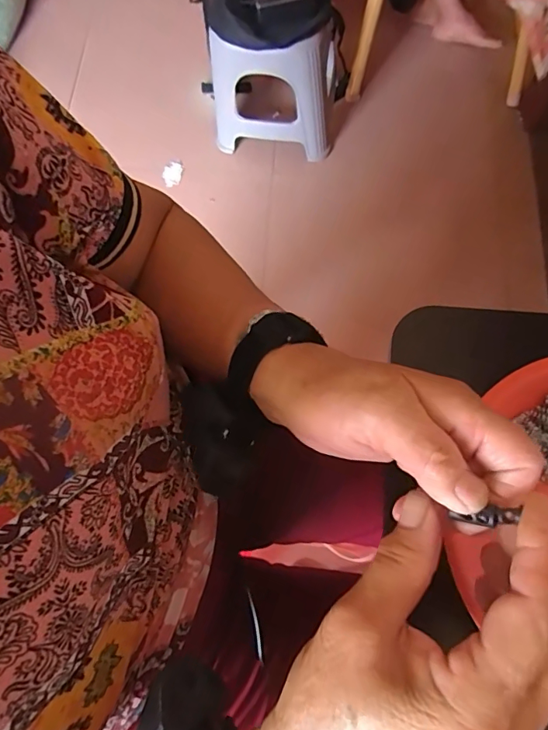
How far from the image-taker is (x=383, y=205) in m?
1.68

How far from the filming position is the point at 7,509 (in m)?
0.20

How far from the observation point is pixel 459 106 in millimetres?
1411

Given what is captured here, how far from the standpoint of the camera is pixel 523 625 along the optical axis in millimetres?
143

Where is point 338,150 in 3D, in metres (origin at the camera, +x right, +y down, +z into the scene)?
(0.245, -0.772, 1.674)

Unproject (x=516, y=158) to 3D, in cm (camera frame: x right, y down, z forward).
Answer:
(72.1, -60.2, 131.9)

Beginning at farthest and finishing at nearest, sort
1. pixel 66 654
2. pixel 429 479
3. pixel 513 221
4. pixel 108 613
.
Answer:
pixel 513 221 > pixel 108 613 > pixel 66 654 > pixel 429 479

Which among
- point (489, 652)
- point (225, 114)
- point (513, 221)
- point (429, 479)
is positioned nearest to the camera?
point (489, 652)

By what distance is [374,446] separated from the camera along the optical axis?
19.0 cm

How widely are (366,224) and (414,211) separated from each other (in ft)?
0.64

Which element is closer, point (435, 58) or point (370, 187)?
point (435, 58)

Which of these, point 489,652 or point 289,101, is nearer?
point 489,652

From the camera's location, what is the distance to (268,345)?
242mm

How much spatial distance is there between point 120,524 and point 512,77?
1507mm

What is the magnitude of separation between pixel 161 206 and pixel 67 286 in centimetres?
14.3

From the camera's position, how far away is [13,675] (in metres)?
0.20

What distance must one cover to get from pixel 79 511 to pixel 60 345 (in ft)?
0.26

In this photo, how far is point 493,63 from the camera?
1314mm

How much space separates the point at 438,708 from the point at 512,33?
5.205 ft

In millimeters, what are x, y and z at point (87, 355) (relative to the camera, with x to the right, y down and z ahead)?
(-90, -4, 238)

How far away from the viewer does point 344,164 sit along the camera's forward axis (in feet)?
5.43

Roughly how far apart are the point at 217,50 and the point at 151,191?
91.8cm

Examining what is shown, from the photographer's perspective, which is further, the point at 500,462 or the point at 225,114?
the point at 225,114
